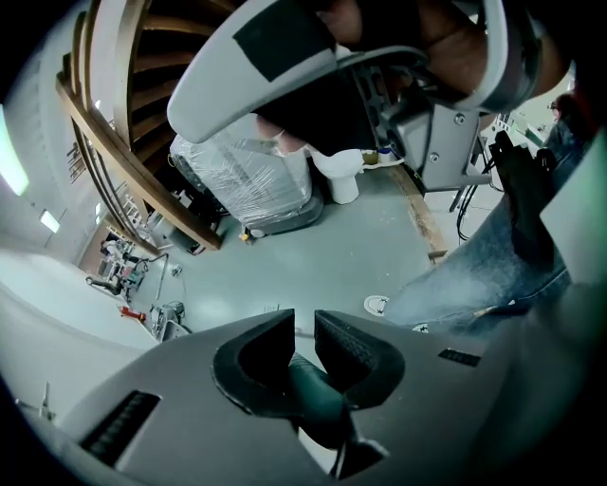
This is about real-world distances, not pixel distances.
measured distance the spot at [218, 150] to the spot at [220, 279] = 1.3 metres
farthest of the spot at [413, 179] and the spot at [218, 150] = the spot at [413, 179]
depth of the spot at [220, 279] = 1.5 metres
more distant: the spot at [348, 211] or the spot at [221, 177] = the spot at [348, 211]
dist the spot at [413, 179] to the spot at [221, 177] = 1.9 metres
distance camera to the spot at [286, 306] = 1.1 metres
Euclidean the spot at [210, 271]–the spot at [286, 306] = 1.2 metres
